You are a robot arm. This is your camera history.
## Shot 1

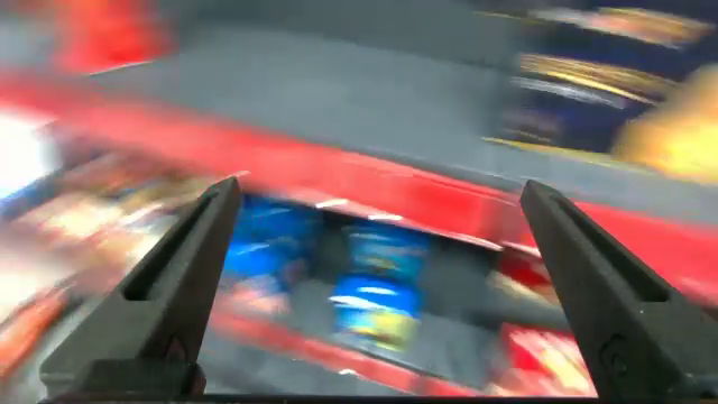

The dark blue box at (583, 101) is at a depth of 22.0 cm.
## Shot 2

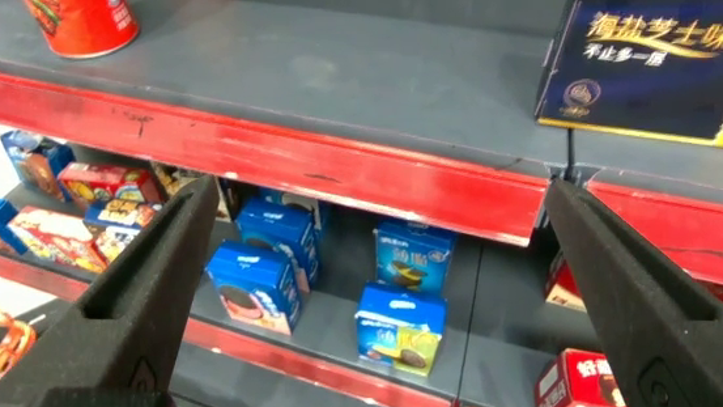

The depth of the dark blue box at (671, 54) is 20.4 cm.
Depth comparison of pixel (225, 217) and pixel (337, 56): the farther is pixel (225, 217).
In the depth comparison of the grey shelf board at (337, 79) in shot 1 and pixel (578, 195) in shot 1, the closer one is pixel (578, 195) in shot 1.
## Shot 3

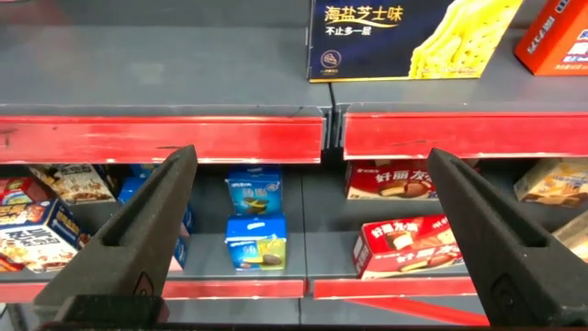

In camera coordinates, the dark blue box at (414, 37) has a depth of 23.7 cm.
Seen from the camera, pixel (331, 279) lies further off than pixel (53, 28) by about 23.8 cm.
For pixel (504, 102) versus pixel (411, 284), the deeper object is pixel (411, 284).
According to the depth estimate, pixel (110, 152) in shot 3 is 26.2 cm from the camera.
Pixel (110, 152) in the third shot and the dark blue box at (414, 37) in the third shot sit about 26.8 cm from each other.
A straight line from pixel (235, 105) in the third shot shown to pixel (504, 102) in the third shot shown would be 21.8 cm long.
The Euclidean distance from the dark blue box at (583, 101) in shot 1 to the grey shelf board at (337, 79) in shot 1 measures 18.4 cm.
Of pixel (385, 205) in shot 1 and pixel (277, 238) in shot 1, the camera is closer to pixel (385, 205) in shot 1.
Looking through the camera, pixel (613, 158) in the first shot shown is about 23.8 cm away.
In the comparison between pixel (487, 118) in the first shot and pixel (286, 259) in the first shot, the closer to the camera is pixel (487, 118) in the first shot.
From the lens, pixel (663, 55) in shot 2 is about 20.5 cm away.
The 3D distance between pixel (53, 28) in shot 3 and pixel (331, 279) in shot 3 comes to 54.6 cm.
